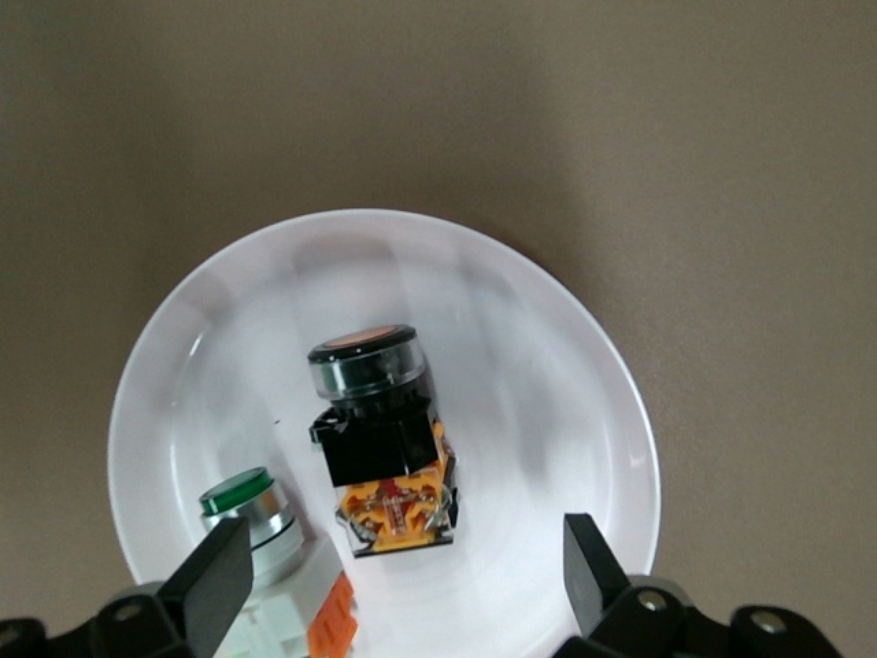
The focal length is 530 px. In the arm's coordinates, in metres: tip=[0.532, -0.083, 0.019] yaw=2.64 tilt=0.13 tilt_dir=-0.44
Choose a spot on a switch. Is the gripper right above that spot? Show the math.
Switch: at (380, 442)
Going straight down, the gripper lands at: (406, 524)
Offset right in the image ≈ -0.007 m
Offset up in the image ≈ 0.027 m
Image right, in the arm's axes = (cos(yaw), sin(yaw)) = (cos(2.64), sin(2.64)) = (-0.877, 0.481)
Image up, in the arm's axes = (-sin(yaw), cos(yaw)) = (-0.481, -0.877)
Move = offset right × image right + offset up × image up = -0.007 × (-0.877, 0.481) + 0.027 × (-0.481, -0.877) = (-0.007, -0.027) m
Target = tip + move = (0.532, -0.083) + (-0.007, -0.027) = (0.525, -0.110) m
Distance to move = √((-0.007)² + (-0.027)²) = 0.028 m
Lined up (within 0.02 m)? 0.028 ≥ 0.02, so no
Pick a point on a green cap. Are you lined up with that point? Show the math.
Green cap: at (239, 488)
Going straight down, the gripper lands at: (406, 524)
Offset right in the image ≈ -0.055 m
Offset up in the image ≈ 0.009 m
Image right, in the arm's axes = (cos(yaw), sin(yaw)) = (cos(2.64), sin(2.64)) = (-0.877, 0.481)
Image up, in the arm's axes = (-sin(yaw), cos(yaw)) = (-0.481, -0.877)
Move = offset right × image right + offset up × image up = -0.055 × (-0.877, 0.481) + 0.009 × (-0.481, -0.877) = (0.044, -0.034) m
Target = tip + move = (0.532, -0.083) + (0.044, -0.034) = (0.576, -0.117) m
Distance to move = √(0.044² + (-0.034)²) = 0.056 m
Lined up (within 0.02 m)? 0.056 ≥ 0.02, so no
